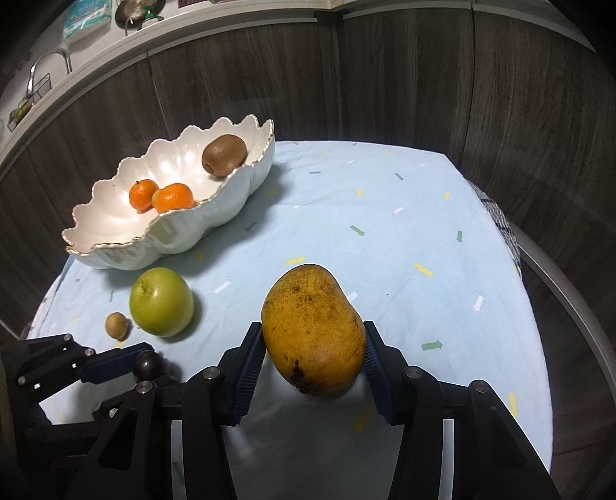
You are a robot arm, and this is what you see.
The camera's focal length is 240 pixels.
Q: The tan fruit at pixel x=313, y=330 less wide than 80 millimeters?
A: Yep.
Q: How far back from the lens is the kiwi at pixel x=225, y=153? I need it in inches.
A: The kiwi at pixel x=225, y=153 sits about 10.0 inches away.
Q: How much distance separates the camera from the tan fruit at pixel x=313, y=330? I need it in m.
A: Approximately 0.096 meters.
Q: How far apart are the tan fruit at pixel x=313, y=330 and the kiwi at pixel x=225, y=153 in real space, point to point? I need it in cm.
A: I'd say 25.0 centimeters.
